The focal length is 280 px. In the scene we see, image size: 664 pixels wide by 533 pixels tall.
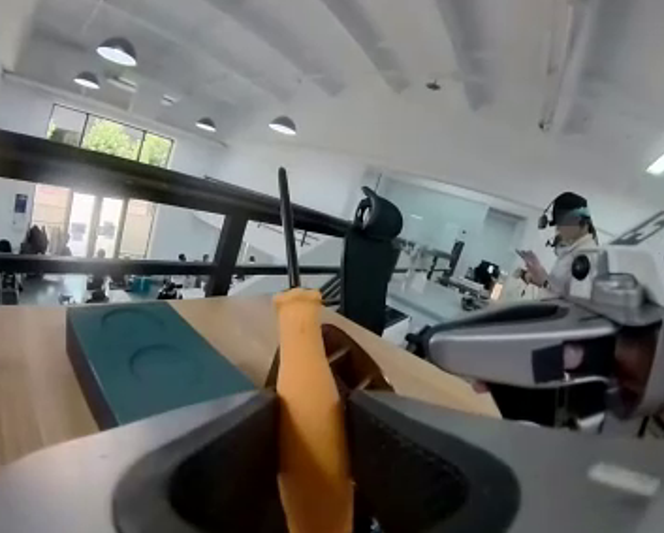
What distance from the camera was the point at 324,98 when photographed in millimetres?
5347

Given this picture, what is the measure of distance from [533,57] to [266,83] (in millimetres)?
4819

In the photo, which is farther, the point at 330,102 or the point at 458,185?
the point at 330,102

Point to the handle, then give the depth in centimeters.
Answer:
(311,422), 9.6 centimeters

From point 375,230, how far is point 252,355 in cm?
66.6

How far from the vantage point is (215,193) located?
2.166 feet

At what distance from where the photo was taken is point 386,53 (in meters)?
3.79

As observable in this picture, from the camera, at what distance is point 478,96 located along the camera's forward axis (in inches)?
153.82

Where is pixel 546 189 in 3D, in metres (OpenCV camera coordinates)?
(3.350, -1.147, 3.835)

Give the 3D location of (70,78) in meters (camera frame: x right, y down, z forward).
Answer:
(-5.050, -3.688, 3.540)

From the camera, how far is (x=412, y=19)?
9.259ft

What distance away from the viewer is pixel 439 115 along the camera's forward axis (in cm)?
446.3

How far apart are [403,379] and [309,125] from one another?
593.5 centimetres

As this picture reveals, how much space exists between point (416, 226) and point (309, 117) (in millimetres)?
3194

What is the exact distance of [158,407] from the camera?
0.22m

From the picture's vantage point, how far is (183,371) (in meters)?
0.28

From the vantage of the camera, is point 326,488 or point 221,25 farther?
point 221,25

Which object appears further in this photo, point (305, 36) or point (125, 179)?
point (305, 36)
